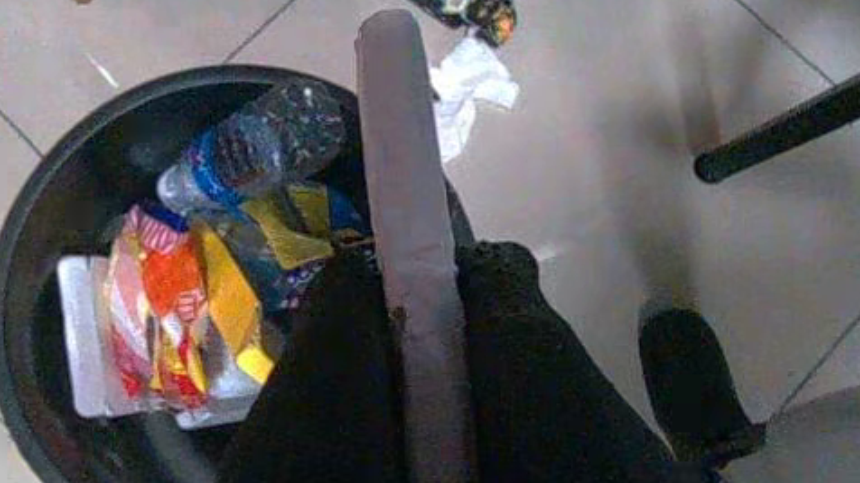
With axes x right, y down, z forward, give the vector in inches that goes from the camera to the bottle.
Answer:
[-1.6, -1.9, 15.3]
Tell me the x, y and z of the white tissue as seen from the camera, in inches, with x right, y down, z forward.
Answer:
[4.0, -5.4, 26.1]
